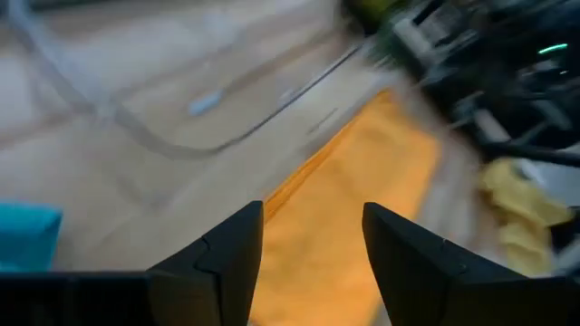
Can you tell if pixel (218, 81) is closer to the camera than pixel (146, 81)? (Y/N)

N

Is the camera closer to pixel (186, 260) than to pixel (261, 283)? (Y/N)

Y

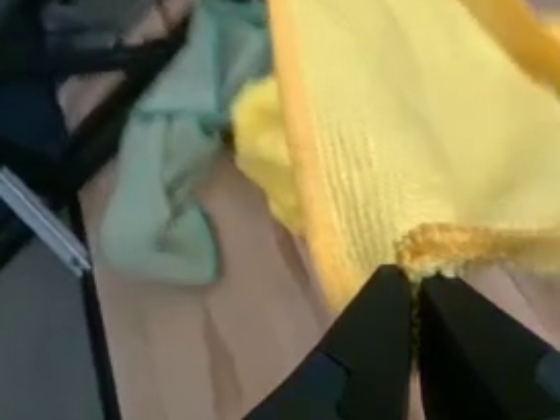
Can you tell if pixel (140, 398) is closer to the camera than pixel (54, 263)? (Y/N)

Y

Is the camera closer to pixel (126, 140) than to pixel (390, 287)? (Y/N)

N

